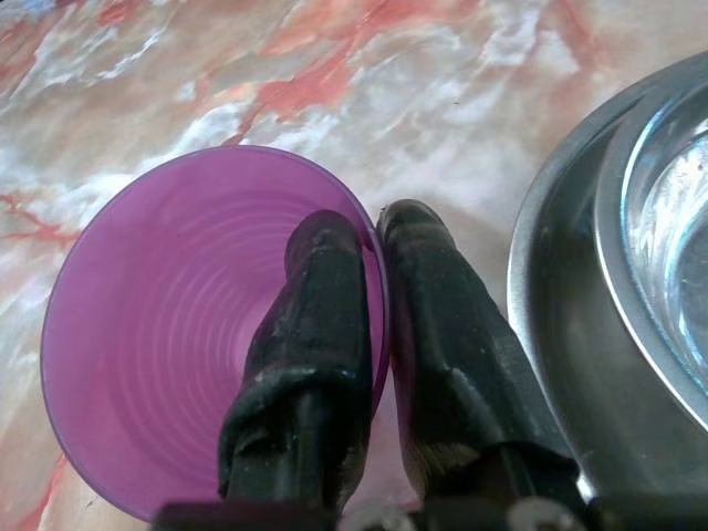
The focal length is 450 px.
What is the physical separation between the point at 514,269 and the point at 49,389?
12.7cm

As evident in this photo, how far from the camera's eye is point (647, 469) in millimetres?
110

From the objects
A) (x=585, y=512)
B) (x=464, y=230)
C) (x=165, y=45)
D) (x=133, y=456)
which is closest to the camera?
(x=585, y=512)

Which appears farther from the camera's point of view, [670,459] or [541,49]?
[541,49]

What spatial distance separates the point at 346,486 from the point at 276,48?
1.009 feet

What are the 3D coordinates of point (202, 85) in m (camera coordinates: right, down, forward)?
(-0.104, -0.120, 0.313)

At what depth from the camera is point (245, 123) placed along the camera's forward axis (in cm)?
27.4

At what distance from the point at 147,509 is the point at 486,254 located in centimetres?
13.5

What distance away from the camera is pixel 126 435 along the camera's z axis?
0.109 meters

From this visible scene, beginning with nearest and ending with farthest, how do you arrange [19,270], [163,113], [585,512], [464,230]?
[585,512] < [464,230] < [19,270] < [163,113]

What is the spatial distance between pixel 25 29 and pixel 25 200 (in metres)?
0.307

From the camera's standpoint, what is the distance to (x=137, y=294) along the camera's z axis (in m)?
0.128

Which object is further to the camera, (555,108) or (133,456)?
(555,108)

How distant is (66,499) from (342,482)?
160 mm

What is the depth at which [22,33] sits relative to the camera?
0.480m

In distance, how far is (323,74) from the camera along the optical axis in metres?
0.276

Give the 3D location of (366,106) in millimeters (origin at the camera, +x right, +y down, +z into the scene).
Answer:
(8, -83, 245)

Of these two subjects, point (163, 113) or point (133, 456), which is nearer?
point (133, 456)

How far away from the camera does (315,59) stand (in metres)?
0.289

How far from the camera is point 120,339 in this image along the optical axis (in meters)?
0.124

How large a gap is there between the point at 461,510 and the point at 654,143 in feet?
0.381

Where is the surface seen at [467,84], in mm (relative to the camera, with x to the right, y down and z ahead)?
(58, -87, 226)

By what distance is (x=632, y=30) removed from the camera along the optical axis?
212mm
